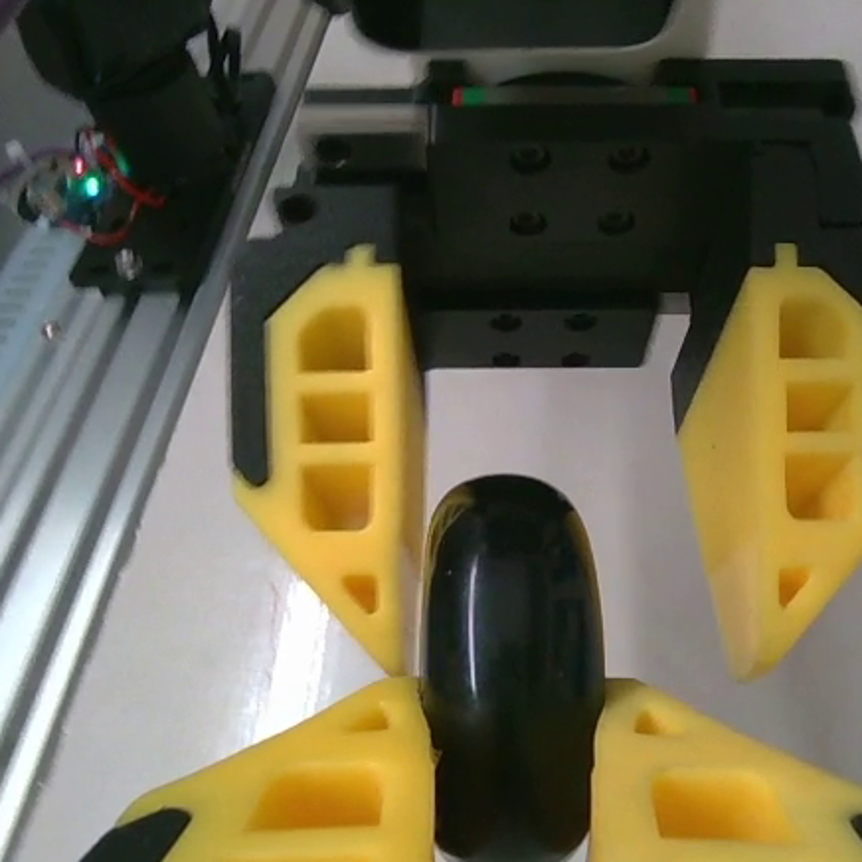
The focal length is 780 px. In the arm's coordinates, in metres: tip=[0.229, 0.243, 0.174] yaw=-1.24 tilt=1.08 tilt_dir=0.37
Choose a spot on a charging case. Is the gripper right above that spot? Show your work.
Charging case: pixel (511, 570)
Where the gripper would land: (517, 727)
Error right in the image ≈ 0.001 m
Error up in the image ≈ 0.011 m
Image right, in the arm's axes = (cos(yaw), sin(yaw)) = (cos(-1.24), sin(-1.24)) = (0.325, -0.946)
Image up, in the arm's axes = (-sin(yaw), cos(yaw)) = (0.946, 0.325)
Move = error right × image right + error up × image up = 0.001 × (0.325, -0.946) + 0.011 × (0.946, 0.325) = (0.011, 0.003) m
Goal = tip + move = (0.229, 0.243) + (0.011, 0.003) = (0.240, 0.246) m
Distance to move = √(0.011² + 0.003²) = 0.011 m
Lined up (within 0.02 m)? 0.011 < 0.02, so yes
